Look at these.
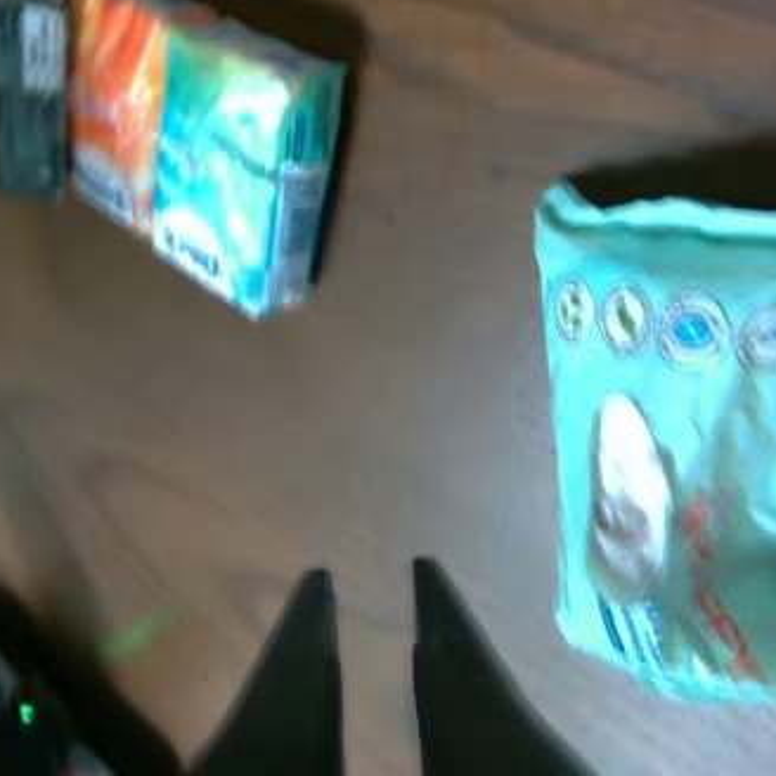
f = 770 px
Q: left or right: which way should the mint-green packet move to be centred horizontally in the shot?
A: left
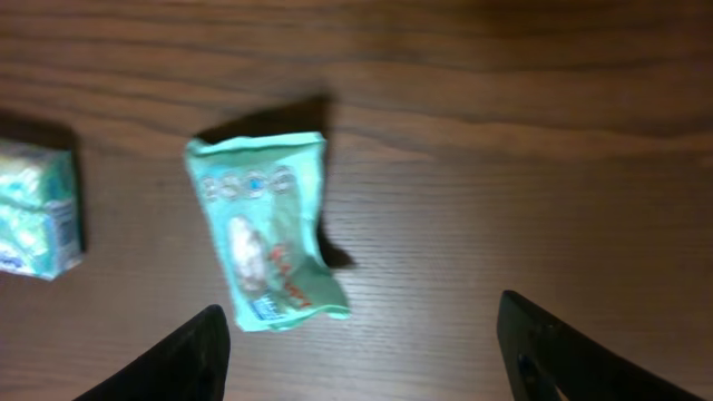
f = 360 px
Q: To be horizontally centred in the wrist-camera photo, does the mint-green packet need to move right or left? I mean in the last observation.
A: right
